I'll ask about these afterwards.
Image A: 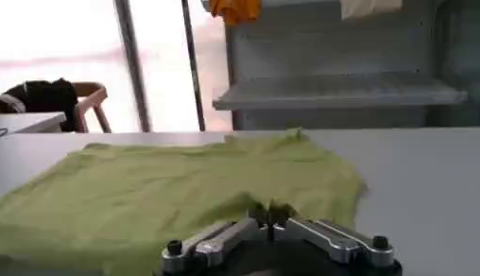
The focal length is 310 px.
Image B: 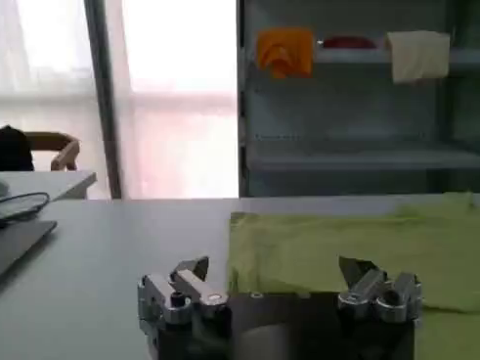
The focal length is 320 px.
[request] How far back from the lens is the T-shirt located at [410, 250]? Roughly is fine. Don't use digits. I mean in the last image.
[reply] Sixteen inches.
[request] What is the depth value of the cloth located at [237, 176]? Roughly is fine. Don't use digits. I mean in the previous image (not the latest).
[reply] Eighteen inches.
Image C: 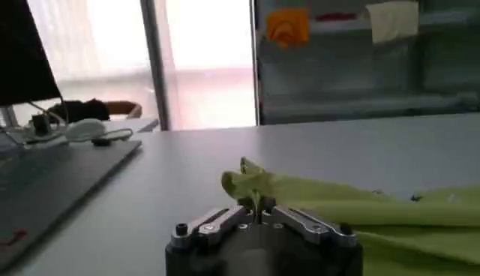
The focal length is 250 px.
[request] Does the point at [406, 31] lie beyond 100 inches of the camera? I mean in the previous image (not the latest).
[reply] No.
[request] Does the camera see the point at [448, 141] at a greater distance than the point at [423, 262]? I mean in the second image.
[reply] Yes.
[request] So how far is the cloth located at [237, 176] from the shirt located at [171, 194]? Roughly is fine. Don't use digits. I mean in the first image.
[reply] Four inches.
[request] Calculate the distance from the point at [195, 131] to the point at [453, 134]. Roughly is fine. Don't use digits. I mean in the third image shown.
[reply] Twenty-two inches.
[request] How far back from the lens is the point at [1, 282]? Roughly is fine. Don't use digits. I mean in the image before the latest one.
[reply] Fourteen inches.
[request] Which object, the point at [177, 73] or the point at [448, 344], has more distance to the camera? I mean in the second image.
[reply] The point at [177, 73].
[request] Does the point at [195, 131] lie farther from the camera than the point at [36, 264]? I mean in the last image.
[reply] Yes.
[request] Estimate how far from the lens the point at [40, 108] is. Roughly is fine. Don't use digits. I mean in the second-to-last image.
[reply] Sixty-eight inches.
